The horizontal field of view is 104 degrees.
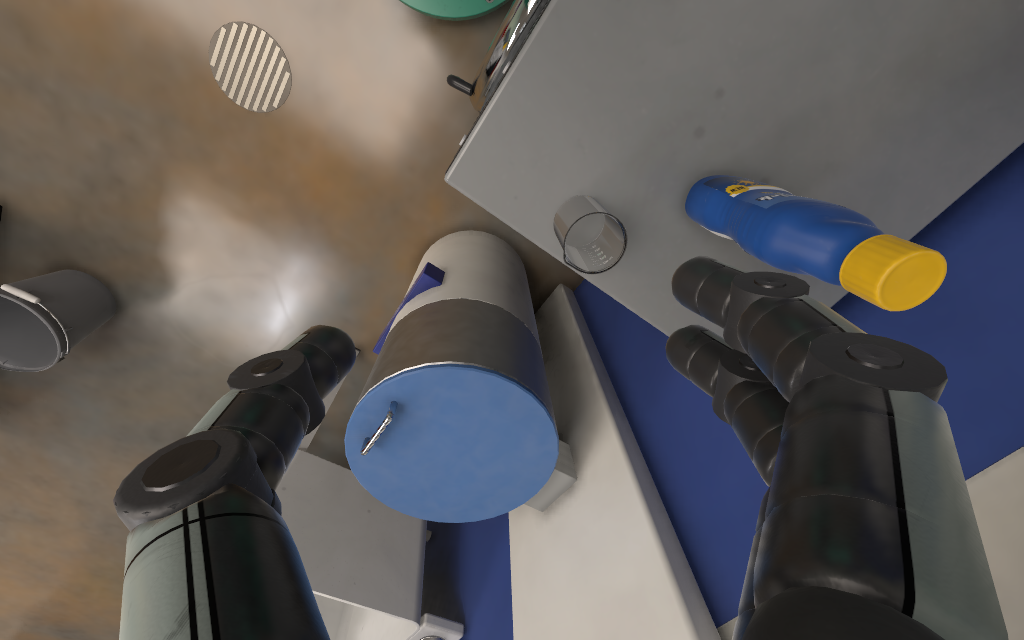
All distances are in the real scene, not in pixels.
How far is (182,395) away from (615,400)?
5.743 ft

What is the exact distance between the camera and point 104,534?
2.04 m

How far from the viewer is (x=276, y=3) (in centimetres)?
107.9

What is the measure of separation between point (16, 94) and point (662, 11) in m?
1.75

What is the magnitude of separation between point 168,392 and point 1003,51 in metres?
2.37

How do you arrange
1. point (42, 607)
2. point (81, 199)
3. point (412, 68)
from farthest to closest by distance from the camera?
point (42, 607) > point (81, 199) > point (412, 68)

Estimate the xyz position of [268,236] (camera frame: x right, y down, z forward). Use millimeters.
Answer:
(-822, -282, 1370)

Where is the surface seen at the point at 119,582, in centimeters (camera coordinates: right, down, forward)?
(-215.7, 144.3, 223.0)

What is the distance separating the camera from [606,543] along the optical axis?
690 millimetres

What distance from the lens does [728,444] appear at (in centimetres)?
67.0

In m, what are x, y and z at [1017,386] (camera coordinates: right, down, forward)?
(0.532, 0.070, 0.427)

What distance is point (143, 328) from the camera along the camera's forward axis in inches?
59.50

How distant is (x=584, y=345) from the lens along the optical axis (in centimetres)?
110.9

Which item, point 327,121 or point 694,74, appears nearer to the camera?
point 694,74

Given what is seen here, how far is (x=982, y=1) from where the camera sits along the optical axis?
0.44 metres

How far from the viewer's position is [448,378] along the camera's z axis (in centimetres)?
67.9

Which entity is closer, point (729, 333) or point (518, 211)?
point (729, 333)

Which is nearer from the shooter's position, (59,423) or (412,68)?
(412,68)

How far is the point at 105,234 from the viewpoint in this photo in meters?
1.34

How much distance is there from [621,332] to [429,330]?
0.56 meters

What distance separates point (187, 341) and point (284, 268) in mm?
523

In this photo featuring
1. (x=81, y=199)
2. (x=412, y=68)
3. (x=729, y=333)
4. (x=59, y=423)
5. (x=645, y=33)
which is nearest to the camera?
(x=729, y=333)

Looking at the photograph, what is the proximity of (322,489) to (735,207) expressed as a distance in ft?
3.73
